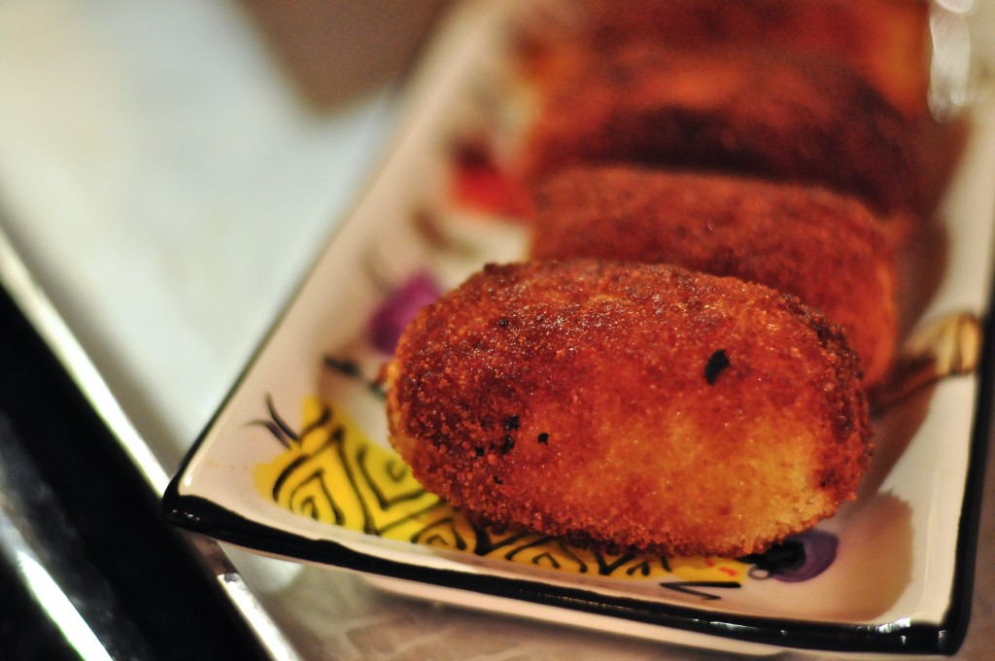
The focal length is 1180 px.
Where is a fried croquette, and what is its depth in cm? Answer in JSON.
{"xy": [630, 407], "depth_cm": 16.3}
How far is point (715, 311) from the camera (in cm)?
16.8
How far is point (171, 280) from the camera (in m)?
0.242
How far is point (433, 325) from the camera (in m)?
0.178
